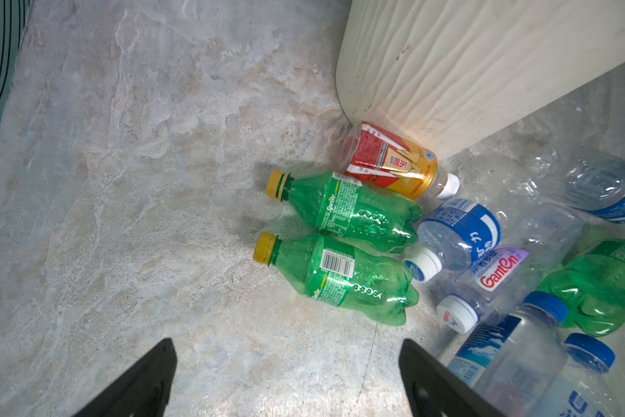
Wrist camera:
gripper advance to level with the green bottle at (332, 272): 11 centimeters.
the green bottle at (332, 272) sideways correction: Right 4 centimeters.
